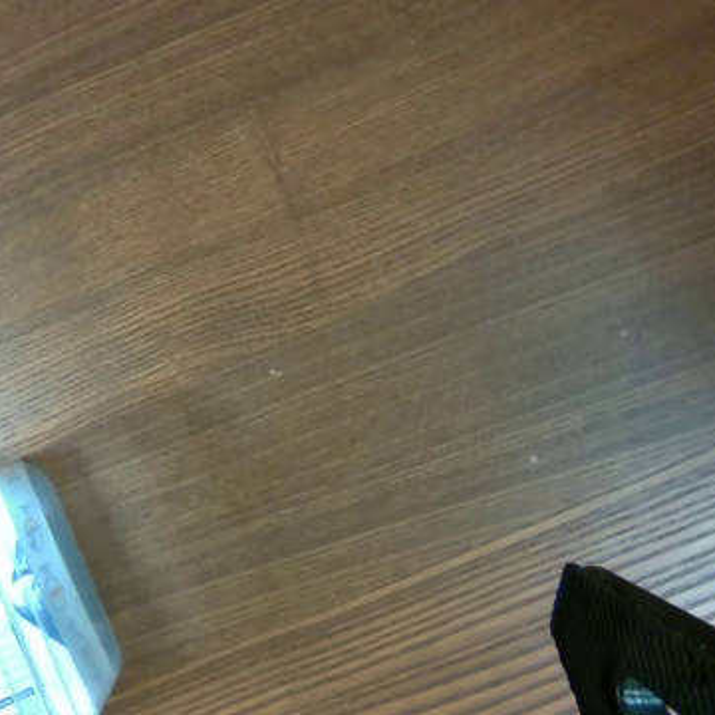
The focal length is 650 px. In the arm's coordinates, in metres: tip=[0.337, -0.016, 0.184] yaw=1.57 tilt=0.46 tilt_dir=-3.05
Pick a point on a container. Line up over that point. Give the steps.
Container: pixel (26, 656)
Going straight down, the gripper lands at: (283, 446)
Gap right in the picture ≈ -0.098 m
Gap up in the picture ≈ -0.078 m
Picture right, in the arm's axes = (cos(yaw), sin(yaw)) = (cos(1.57), sin(1.57)) = (0.001, 1.000)
Picture up, in the arm's axes = (-sin(yaw), cos(yaw)) = (-1.000, 0.001)
Move = gap right * picture right + gap up * picture up = -0.098 * (0.001, 1.000) + (-0.078) * (-1.000, 0.001) = (0.078, -0.098) m
Goal = tip + move = (0.337, -0.016) + (0.078, -0.098) = (0.415, -0.114) m
Length of the move = sqrt(0.078^2 + (-0.098)^2) = 0.125 m
Lined up to begin with (within 0.02 m)? 0.125 >= 0.02, so no
